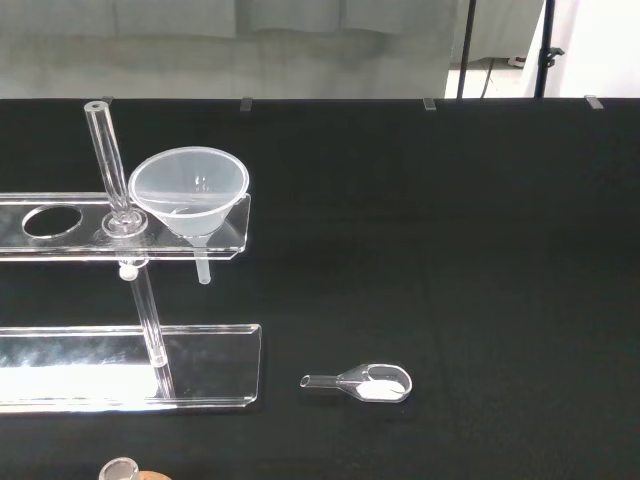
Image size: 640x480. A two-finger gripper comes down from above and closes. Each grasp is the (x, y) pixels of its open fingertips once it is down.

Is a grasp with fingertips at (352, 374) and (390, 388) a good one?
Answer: No

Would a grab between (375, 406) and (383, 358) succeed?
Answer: Yes

